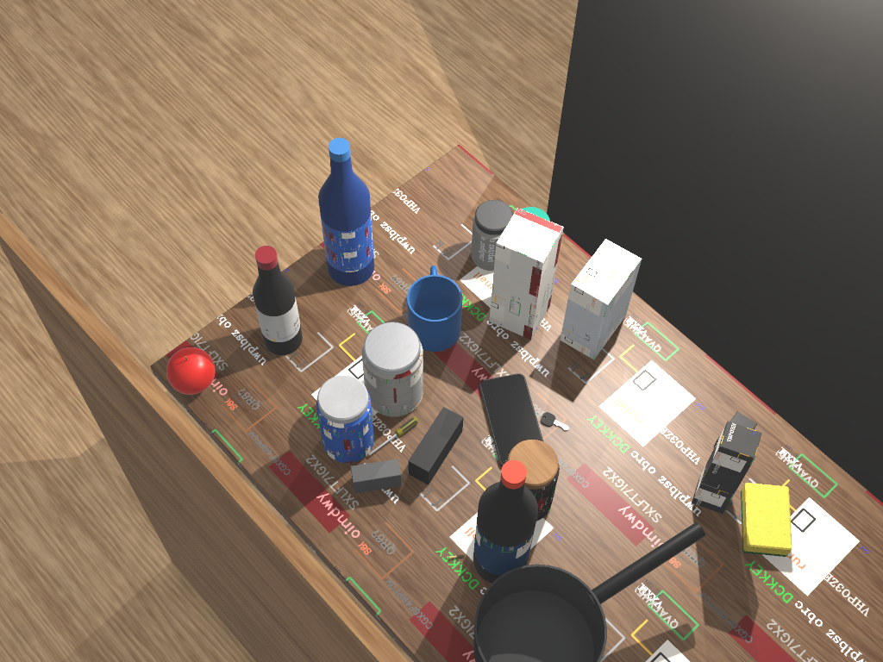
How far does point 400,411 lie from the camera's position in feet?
5.738

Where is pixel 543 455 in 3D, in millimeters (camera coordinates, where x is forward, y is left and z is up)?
(1593, -138, -168)

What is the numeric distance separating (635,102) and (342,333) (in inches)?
26.64

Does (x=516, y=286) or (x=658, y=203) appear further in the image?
(x=658, y=203)

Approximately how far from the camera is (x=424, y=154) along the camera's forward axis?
9.533ft

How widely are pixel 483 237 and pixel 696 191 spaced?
48.0 cm

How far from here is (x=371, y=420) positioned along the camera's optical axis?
167.1 cm

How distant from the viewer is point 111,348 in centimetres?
129.1

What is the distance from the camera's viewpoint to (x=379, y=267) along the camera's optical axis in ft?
6.245

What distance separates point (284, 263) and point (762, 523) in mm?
1419

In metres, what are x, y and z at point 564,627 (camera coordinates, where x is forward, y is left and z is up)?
(1.604, -0.167, -0.403)

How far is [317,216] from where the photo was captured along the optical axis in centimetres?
280.7

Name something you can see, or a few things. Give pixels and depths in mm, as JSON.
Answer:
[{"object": "box", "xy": [599, 298], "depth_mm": 1687}]

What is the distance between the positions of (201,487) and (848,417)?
4.247 feet

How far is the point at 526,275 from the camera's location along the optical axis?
1.697m

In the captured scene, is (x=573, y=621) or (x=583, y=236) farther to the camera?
(x=583, y=236)

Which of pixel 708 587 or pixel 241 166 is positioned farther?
pixel 241 166

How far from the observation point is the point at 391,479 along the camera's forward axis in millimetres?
1684
